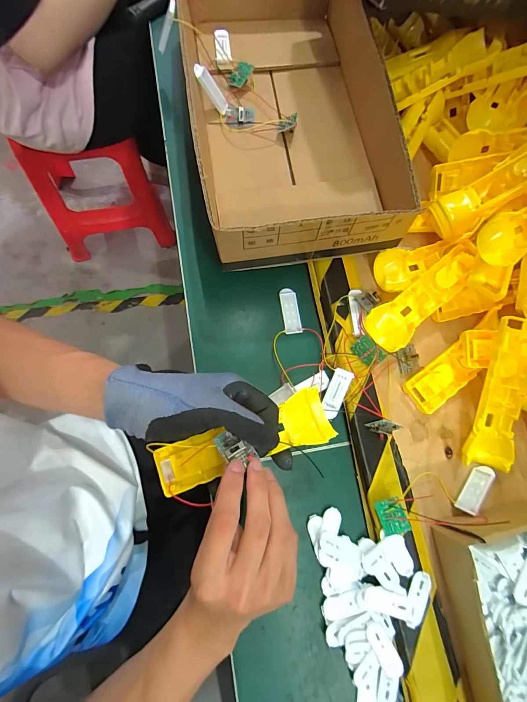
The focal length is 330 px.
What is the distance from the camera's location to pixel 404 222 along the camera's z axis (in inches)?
13.61

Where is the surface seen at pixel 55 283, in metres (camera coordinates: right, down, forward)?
(-0.707, -0.230, 1.127)

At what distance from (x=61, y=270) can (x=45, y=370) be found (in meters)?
1.021

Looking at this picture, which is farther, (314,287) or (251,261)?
(314,287)

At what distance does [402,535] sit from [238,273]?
0.342 metres

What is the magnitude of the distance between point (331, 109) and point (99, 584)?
653 mm

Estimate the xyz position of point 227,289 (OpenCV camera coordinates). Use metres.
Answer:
(-0.044, -0.076, 0.409)

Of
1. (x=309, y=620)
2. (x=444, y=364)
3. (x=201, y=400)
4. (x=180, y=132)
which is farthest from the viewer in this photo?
(x=180, y=132)

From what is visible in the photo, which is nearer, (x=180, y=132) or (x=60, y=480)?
(x=60, y=480)

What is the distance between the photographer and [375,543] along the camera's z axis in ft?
1.130

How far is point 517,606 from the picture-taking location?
0.322m

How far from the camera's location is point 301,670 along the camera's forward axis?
32.1 cm

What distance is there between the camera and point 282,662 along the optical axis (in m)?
0.321

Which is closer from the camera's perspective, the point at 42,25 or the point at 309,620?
the point at 309,620

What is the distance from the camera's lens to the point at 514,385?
35.6cm

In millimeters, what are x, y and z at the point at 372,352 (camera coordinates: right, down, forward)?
(124, 2, 379)

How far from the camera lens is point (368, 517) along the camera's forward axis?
0.358m

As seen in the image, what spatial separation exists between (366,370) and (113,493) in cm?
31.9

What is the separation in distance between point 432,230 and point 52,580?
55.7cm

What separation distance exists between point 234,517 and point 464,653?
0.300 metres

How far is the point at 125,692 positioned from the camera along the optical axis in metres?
0.275

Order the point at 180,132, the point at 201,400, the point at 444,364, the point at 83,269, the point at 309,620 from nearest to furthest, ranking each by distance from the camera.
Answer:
1. the point at 201,400
2. the point at 309,620
3. the point at 444,364
4. the point at 180,132
5. the point at 83,269

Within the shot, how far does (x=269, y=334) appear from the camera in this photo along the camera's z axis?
396 mm
